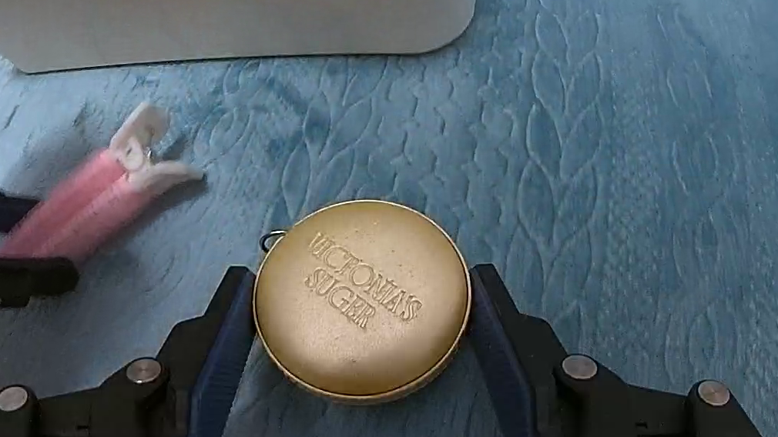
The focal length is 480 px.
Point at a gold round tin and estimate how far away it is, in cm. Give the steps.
Pixel: (362, 299)
Edge pixels: (253, 301), (471, 301)
Size in the image = 471 - 253 = 218 px
True size ≈ 4.7 cm
Depth = focal length * true size / size in the image = 480 * 4.7 / 218 = 10.3 cm
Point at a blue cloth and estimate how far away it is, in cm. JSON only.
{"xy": [665, 72], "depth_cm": 13.9}
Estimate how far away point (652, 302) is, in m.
0.11
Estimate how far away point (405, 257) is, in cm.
10.4
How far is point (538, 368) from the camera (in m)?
0.07
